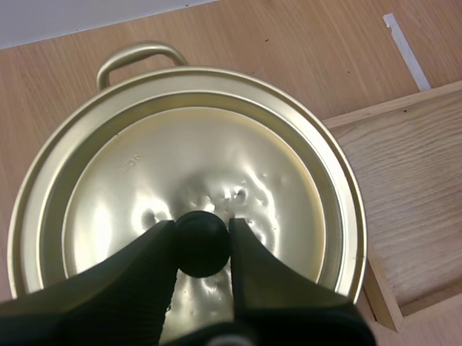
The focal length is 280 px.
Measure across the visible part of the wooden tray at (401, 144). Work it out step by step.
Actual span ≈ 16.3 cm
Edge pixels: (393, 101), (443, 311)
Span in pixels = √((443 − 393)² + (311 − 101)²) = 216 px
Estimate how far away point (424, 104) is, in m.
0.25
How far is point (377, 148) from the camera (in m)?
0.24
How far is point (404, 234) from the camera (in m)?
0.22
